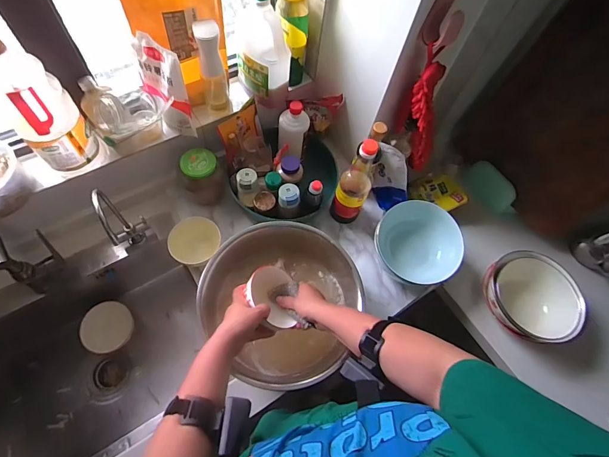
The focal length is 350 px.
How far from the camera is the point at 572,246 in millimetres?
964

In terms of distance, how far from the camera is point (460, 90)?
0.882 meters

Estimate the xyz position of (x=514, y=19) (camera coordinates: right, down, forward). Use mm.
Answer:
(439, -439, 730)

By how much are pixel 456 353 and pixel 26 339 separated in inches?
40.03

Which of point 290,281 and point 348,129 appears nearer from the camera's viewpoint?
point 290,281

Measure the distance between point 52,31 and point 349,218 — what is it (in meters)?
0.714

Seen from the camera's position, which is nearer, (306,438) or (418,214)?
(306,438)

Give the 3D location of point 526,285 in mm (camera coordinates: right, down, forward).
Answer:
(534, 136, 866)

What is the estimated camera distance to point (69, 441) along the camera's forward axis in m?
0.833

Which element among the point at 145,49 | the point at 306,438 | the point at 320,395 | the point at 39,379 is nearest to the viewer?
the point at 306,438

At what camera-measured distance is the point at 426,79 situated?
2.269 feet

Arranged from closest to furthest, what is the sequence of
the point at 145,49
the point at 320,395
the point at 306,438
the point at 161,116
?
1. the point at 306,438
2. the point at 145,49
3. the point at 161,116
4. the point at 320,395

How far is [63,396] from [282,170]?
78.7 cm

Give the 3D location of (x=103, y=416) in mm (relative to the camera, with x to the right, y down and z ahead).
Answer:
(-497, 462, 863)

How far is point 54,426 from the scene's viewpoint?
0.843 m

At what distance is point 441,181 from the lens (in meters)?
0.960

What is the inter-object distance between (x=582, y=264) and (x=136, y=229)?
1.149 metres

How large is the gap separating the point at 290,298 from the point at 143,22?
1.980 ft

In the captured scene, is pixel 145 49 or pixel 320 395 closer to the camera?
pixel 145 49

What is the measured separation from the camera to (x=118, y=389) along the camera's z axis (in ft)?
2.948

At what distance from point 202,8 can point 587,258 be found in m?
1.119

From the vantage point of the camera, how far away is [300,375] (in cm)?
69.1

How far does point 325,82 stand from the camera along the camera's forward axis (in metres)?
0.890
